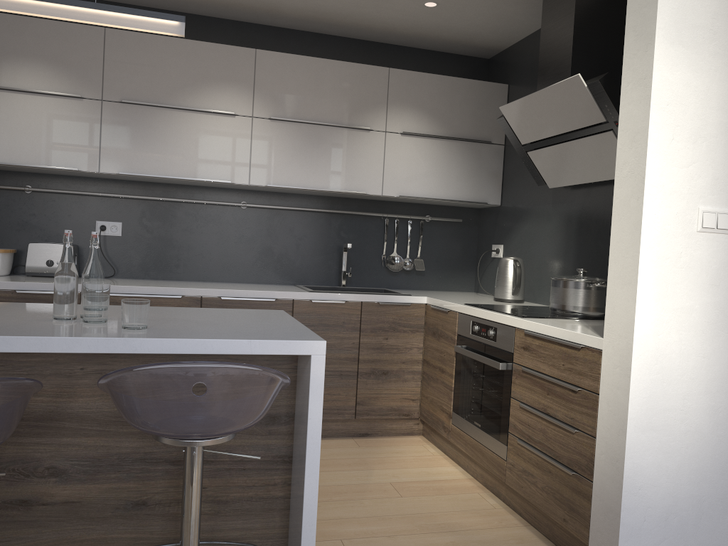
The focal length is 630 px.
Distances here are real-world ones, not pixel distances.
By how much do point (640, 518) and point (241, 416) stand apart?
1.40 metres

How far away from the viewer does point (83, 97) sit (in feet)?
11.3

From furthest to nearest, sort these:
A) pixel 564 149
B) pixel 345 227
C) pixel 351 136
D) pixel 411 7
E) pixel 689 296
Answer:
pixel 345 227 → pixel 351 136 → pixel 411 7 → pixel 564 149 → pixel 689 296

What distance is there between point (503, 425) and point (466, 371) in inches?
17.2

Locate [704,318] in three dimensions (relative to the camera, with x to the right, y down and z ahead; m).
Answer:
(1.14, 0.15, 2.10)

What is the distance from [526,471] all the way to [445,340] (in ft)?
3.26

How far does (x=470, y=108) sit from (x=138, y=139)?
2.05 m

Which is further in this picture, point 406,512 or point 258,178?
point 258,178

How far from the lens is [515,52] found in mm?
4083

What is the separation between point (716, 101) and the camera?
6.79ft

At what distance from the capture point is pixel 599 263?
316 centimetres

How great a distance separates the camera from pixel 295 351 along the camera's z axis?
5.67 feet

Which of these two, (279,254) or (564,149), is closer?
(564,149)

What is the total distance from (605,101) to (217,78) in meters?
2.14

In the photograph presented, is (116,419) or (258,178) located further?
(258,178)

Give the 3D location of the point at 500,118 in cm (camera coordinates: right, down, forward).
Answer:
(74, -85, 345)

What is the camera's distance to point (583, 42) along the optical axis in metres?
2.94

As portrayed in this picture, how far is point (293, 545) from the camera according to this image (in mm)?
1873

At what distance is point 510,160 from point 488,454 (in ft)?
6.51

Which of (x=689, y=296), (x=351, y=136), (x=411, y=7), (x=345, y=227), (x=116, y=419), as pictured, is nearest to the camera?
(x=116, y=419)

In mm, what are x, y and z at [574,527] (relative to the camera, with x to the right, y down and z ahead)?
(761, 921, 2284)

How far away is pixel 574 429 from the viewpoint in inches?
90.7

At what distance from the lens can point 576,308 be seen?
290 cm
